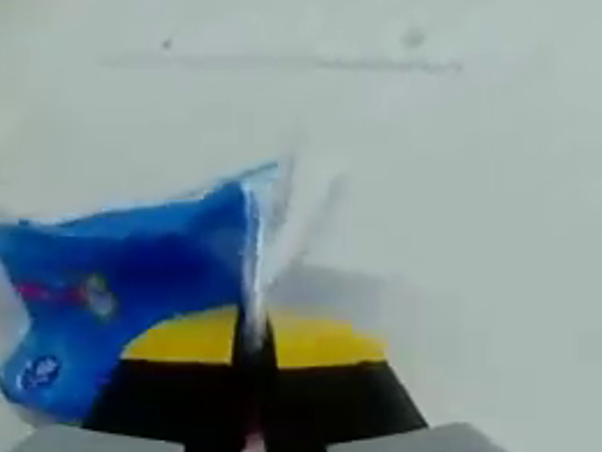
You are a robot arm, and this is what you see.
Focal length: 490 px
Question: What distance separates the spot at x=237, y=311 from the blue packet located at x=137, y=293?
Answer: 3.4 centimetres.

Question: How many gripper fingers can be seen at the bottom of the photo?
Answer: Two fingers

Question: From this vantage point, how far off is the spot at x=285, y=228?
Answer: 21.9 centimetres.

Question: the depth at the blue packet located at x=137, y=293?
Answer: 12.9 centimetres.

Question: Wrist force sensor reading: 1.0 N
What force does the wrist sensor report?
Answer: 1.0 N

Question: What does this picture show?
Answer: A black gripper with yellow tips is at the edge of a shiny blue packet, against a pale, lightly marked surface.

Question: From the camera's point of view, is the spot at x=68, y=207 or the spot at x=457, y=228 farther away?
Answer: The spot at x=68, y=207.

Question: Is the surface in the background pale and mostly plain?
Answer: Yes, the background surface is pale and mostly plain.

